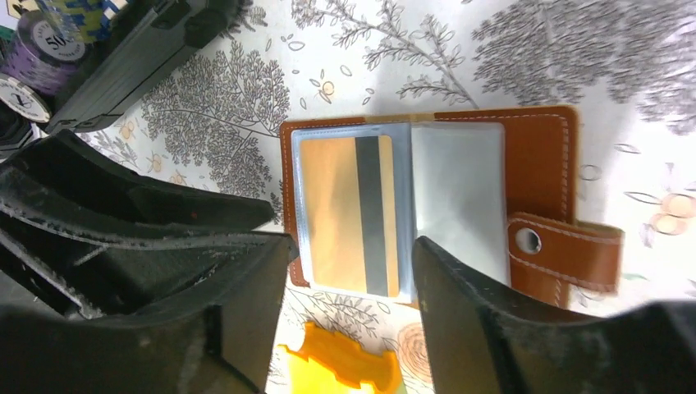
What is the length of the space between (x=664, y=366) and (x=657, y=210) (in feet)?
0.443

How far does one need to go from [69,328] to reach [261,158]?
0.653ft

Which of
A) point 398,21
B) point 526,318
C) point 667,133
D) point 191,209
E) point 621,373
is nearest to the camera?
point 621,373

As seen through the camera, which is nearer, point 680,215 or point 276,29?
point 680,215

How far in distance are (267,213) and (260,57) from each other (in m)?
0.095

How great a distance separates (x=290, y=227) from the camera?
226 mm

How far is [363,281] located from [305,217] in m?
0.049

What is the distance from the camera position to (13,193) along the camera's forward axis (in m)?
0.116

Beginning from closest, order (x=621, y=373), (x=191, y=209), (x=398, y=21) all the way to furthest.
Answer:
(x=621, y=373) → (x=398, y=21) → (x=191, y=209)

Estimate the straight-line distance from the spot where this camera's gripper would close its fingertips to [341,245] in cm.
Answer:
5.0

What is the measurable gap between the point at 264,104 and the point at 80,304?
14.1cm

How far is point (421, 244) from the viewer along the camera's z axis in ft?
0.436

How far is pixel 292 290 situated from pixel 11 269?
5.78 inches

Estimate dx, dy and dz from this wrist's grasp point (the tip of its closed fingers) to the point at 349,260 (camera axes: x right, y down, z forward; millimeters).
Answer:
(0, 15, 49)

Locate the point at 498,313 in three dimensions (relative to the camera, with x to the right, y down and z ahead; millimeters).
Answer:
(29, 22, 70)

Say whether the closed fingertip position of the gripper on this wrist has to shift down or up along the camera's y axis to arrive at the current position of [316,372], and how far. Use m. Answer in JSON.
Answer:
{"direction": "down", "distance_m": 0.081}

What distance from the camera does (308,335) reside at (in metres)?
0.234

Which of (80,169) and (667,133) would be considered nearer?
(667,133)

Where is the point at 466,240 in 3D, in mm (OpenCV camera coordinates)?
(50, 17, 154)

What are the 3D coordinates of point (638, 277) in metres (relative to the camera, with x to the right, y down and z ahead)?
(0.116, 0.031, 0.142)

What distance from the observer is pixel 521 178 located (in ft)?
0.441

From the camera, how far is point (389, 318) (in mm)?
209

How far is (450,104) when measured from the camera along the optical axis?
16.5 cm

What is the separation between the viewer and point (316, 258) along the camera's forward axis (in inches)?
8.24

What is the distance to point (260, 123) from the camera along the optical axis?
0.226 meters

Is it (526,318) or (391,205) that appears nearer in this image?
(526,318)

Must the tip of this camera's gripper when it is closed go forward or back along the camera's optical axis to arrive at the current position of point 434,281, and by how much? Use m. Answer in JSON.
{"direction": "back", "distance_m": 0.039}
